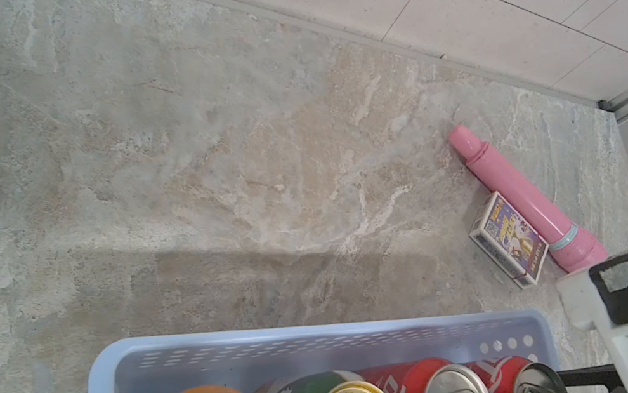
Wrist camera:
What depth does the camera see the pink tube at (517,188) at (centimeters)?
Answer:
46.0 centimetres.
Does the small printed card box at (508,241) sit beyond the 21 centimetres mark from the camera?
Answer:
Yes.
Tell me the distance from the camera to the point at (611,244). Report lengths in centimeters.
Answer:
55.5 centimetres.
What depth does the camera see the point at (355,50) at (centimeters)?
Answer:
47.2 centimetres.
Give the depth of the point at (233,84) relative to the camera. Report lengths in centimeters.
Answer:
38.8 centimetres.
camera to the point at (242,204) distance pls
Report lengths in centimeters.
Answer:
34.8 centimetres.
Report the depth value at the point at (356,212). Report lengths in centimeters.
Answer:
39.3 centimetres.
